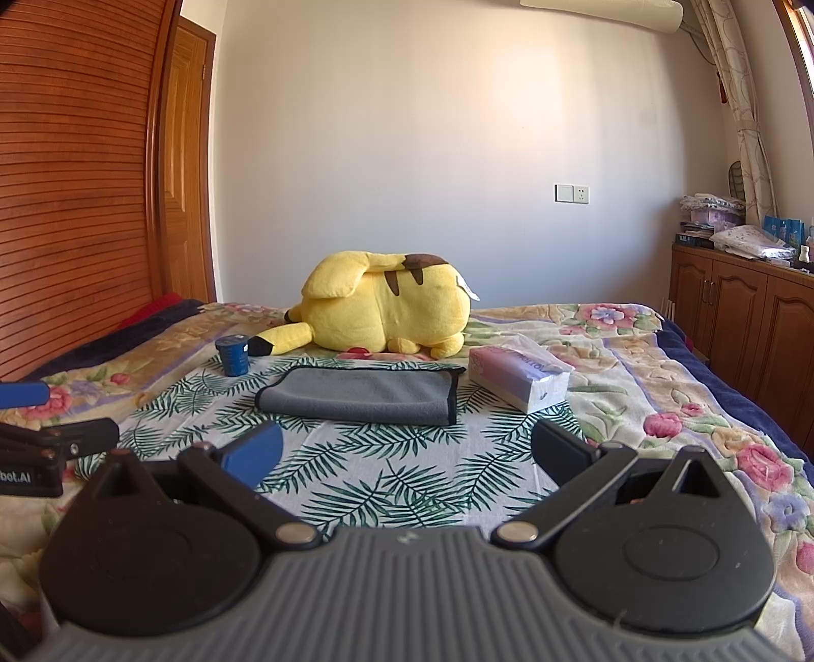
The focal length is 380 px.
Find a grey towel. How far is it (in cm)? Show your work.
Position in the image: (309, 391)
Opposite edges: (257, 395), (456, 396)
Span in pixels = √((456 - 257)² + (396 - 395)²) = 199 px
Actual span ≈ 29.3 cm
Depth = focal length × actual span / span in pixels = 380 × 29.3 / 199 = 55.9 cm
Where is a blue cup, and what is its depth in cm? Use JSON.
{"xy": [233, 348], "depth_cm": 62.1}
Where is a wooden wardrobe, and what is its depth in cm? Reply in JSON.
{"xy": [100, 221], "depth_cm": 68.5}
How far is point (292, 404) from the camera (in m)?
0.506
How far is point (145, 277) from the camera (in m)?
0.884
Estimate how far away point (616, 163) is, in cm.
146.8
